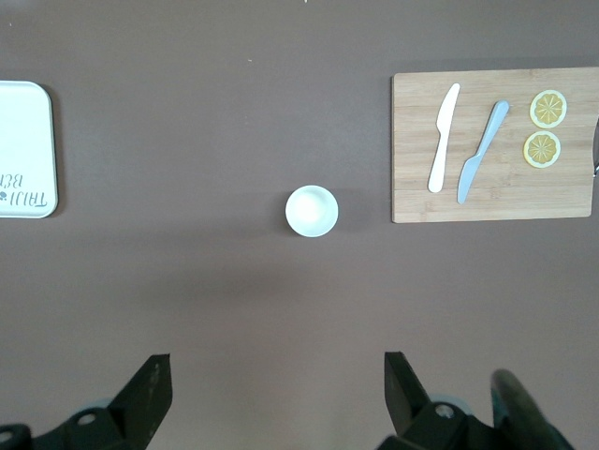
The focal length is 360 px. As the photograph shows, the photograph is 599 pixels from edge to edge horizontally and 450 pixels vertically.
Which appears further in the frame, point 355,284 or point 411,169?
point 355,284

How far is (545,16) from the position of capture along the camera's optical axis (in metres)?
0.568

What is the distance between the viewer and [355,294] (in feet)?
2.072

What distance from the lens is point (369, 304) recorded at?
2.079ft

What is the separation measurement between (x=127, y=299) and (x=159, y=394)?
560mm

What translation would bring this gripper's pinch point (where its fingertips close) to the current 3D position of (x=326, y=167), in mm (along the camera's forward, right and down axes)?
(439, 52, -158)

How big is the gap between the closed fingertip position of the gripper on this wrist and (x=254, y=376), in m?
0.537

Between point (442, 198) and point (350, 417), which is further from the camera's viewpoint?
point (350, 417)

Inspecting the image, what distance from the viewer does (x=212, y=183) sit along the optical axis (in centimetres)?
60.6

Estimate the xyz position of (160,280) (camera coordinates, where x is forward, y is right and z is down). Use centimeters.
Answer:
(62.9, -24.5, 9.4)

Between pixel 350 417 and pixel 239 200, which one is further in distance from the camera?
pixel 350 417

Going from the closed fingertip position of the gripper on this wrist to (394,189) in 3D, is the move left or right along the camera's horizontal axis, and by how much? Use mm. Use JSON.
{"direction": "right", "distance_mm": 163}

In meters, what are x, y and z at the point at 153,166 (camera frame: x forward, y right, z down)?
(0.603, -0.246, -0.100)

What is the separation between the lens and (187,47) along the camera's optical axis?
0.577 metres

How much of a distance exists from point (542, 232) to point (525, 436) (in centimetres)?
63.5

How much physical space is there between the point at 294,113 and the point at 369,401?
1.725 ft

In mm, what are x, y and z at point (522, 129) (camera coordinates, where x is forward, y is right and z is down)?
(579, 357, -156)

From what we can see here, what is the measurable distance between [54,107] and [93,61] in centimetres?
9.9

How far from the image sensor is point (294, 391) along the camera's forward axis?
65.6 cm

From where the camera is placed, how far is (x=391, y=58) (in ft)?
1.897

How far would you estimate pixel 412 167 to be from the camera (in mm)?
587

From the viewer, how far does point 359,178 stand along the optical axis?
23.82 inches

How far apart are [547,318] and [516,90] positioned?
396 millimetres

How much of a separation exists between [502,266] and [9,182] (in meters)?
0.851

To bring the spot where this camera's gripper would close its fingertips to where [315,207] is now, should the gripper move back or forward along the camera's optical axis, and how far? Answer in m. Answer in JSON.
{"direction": "forward", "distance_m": 0.412}
